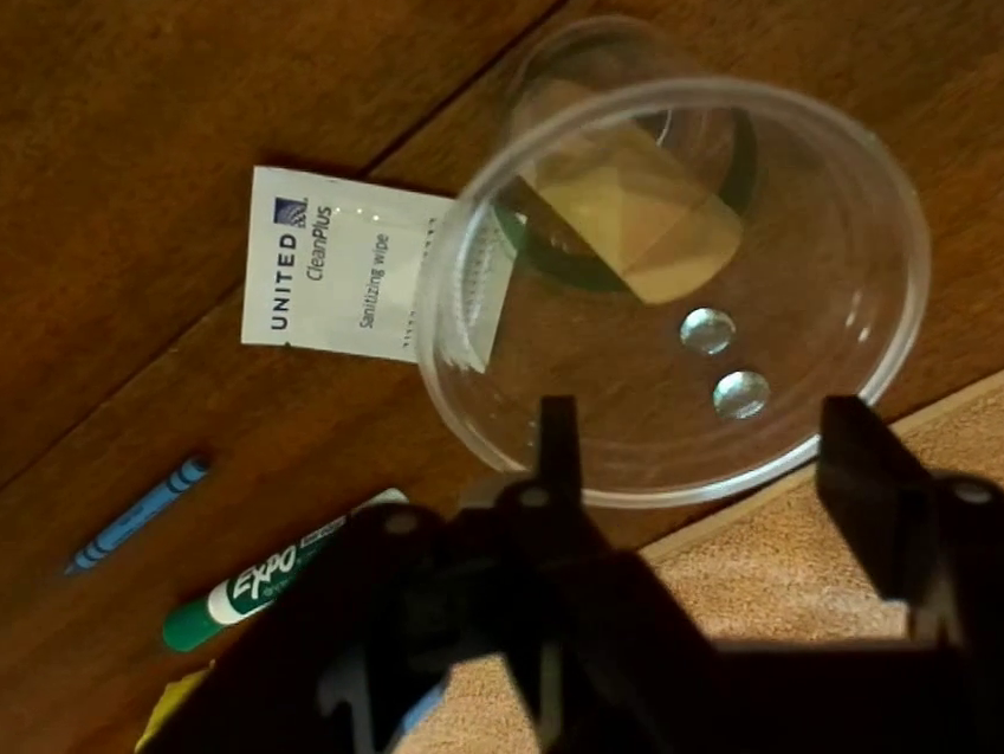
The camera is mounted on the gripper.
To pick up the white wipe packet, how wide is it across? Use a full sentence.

The real width of the white wipe packet is roughly 5.2 centimeters.

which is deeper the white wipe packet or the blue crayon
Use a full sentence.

Of the white wipe packet and the blue crayon, the more distant from the viewpoint is the blue crayon.

